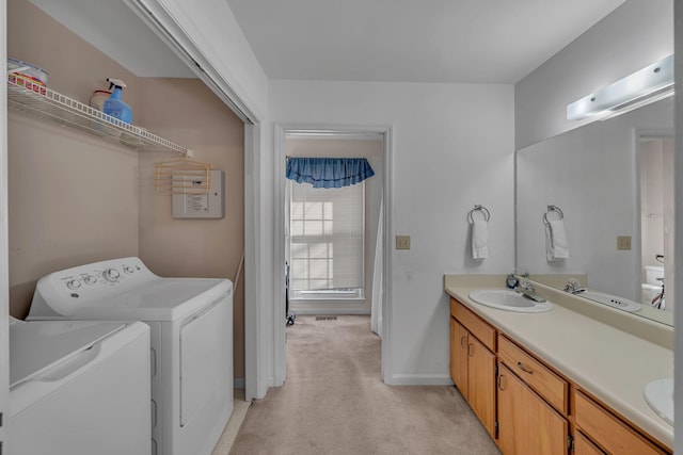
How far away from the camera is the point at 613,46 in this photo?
63.7 inches

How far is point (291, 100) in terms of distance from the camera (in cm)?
236

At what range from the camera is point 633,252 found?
1483 mm

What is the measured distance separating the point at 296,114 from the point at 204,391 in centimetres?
193

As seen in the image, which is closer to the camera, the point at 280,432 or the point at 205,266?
the point at 280,432

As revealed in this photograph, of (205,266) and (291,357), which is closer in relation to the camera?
(205,266)

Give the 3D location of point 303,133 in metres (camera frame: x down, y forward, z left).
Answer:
(-0.76, 2.49, 0.31)

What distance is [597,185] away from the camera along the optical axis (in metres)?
1.69

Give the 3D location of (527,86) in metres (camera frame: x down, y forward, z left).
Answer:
(-1.04, 2.26, -1.37)

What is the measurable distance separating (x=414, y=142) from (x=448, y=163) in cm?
32

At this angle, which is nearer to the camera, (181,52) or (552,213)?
(181,52)

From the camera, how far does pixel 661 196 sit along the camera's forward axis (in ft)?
4.42

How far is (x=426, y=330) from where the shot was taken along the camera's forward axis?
2428mm

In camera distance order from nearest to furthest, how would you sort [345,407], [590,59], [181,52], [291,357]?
[181,52] < [590,59] < [345,407] < [291,357]

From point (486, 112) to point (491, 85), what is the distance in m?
0.21

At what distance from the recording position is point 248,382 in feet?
7.28

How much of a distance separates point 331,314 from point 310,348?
3.40 ft

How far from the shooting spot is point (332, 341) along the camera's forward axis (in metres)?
3.21

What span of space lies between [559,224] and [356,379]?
185 centimetres

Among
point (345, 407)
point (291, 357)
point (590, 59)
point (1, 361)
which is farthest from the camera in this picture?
point (291, 357)

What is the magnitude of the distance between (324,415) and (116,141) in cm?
225

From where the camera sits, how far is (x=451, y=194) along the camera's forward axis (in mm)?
2414

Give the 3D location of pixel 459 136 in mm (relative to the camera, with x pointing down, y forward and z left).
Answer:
(-713, 2412, -926)
